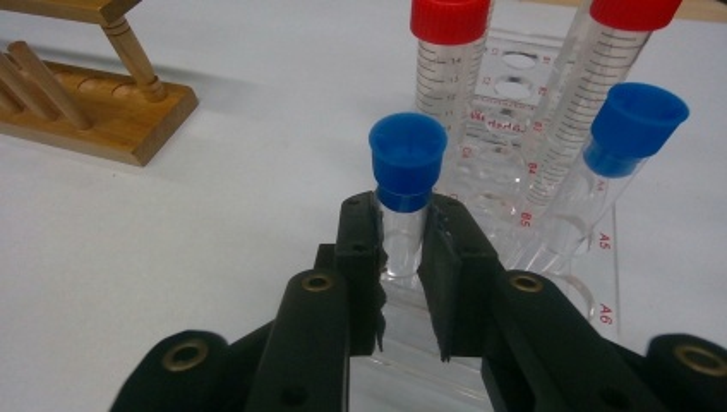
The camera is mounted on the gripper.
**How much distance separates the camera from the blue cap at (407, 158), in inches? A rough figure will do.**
3 in

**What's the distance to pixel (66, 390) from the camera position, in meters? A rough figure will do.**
0.16 m

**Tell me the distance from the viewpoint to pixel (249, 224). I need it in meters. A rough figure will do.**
0.21 m

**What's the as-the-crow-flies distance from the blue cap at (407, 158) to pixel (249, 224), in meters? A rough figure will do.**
0.16 m

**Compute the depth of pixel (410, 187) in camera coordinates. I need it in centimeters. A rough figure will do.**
8 cm

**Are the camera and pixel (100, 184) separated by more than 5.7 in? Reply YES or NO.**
YES

